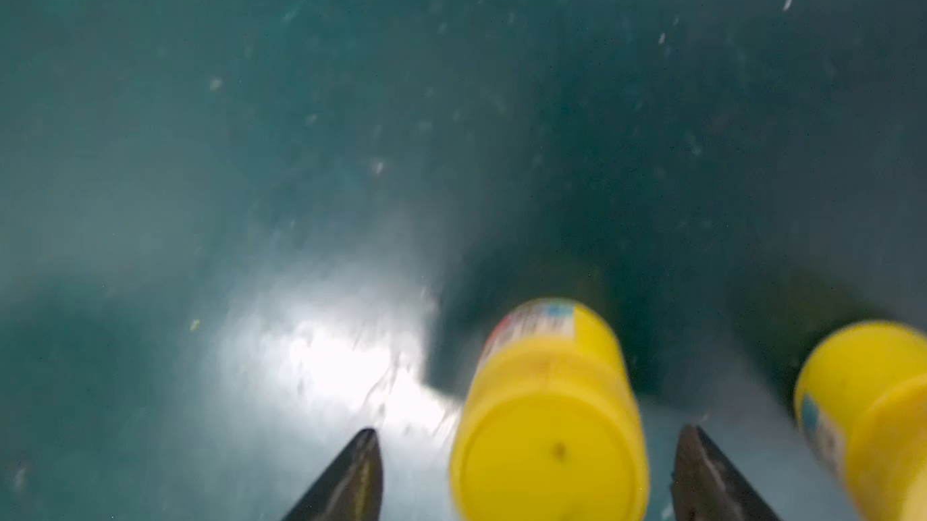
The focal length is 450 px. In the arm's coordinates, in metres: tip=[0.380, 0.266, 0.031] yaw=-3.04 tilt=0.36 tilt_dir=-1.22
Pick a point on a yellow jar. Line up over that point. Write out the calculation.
Yellow jar: at (550, 467)
Where the gripper would land: (520, 456)
Error right in the image: about 0.007 m
Error up in the image: about 0.014 m (as if seen from straight overhead; perspective puts the point's pixel below the landing spot)
Image right, in the arm's axes = (cos(yaw), sin(yaw)) = (cos(-3.04), sin(-3.04)) = (-0.995, -0.101)
Image up, in the arm's axes = (-sin(yaw), cos(yaw)) = (0.101, -0.995)
Move = error right * image right + error up * image up = 0.007 * (-0.995, -0.101) + 0.014 * (0.101, -0.995) = (-0.006, -0.015) m
New position = tip + move = (0.380, 0.266) + (-0.006, -0.015) = (0.374, 0.251) m
Length of the move = sqrt((-0.006)^2 + (-0.015)^2) = 0.016 m
Lined up before moving (within 0.02 m)? 0.016 < 0.02, so yes
